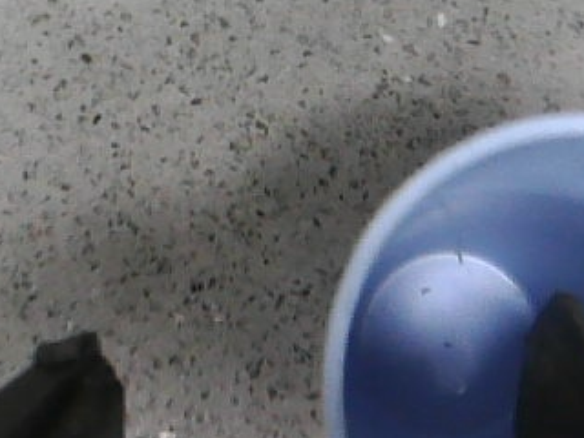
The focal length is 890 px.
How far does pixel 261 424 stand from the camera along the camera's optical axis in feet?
0.75

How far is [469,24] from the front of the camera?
0.24 m

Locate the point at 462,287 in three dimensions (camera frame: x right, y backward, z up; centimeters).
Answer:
(4.4, -22.8, -1.8)

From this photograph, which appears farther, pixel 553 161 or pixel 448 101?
pixel 448 101

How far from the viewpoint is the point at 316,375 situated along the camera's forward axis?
0.754 ft

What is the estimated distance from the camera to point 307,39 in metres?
0.24

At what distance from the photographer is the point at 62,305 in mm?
231

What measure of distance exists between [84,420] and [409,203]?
54 mm

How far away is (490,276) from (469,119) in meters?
0.04

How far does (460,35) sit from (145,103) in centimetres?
8.6

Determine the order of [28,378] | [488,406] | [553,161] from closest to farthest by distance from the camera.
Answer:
[28,378] < [553,161] < [488,406]

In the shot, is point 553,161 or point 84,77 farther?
point 84,77

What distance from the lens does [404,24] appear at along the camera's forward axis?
0.24 m

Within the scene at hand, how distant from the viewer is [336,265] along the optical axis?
0.23 metres

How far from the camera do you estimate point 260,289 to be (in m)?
0.23

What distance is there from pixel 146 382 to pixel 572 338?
0.14 m

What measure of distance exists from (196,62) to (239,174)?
0.105 feet

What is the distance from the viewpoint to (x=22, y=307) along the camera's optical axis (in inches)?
9.09

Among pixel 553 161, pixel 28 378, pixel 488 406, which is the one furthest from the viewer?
pixel 488 406

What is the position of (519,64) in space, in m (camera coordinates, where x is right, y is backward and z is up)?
(0.062, -0.239, 0.042)

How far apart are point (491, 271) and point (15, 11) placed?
0.14 meters

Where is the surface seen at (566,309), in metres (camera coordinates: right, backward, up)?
(0.035, -0.111, -0.011)

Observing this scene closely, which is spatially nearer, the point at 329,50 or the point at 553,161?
the point at 553,161
